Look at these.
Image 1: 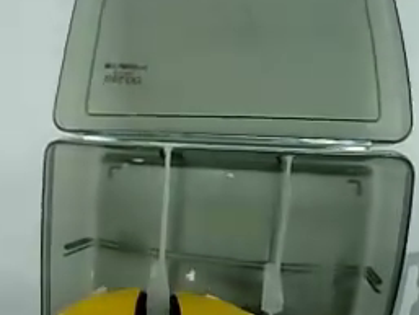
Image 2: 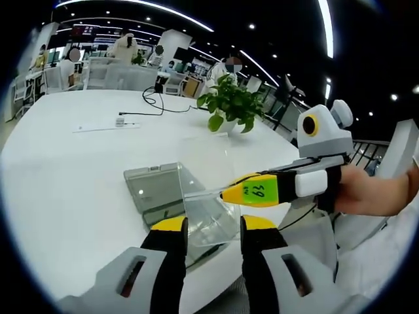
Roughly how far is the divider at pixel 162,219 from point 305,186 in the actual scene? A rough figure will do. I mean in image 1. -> About 79 millimeters, straight-line.
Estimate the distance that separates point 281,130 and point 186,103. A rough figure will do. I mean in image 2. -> Somewhere around 5263 millimeters.
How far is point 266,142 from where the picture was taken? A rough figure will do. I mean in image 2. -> 1049 millimeters.
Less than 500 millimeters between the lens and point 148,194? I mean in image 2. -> Yes.
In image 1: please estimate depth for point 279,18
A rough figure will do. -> About 155 millimeters from the camera.
